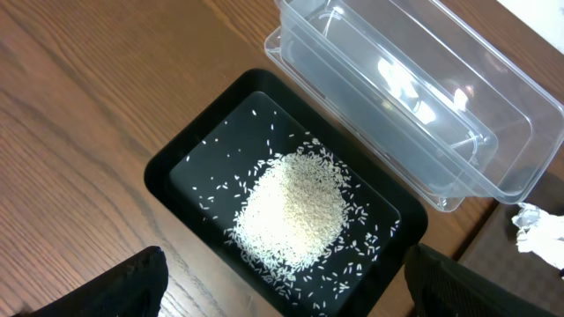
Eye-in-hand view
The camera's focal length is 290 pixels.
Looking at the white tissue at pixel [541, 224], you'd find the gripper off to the left in this shot.
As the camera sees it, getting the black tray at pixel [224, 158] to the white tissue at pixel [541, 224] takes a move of 383 mm right, 80 mm down and 3 mm forward.
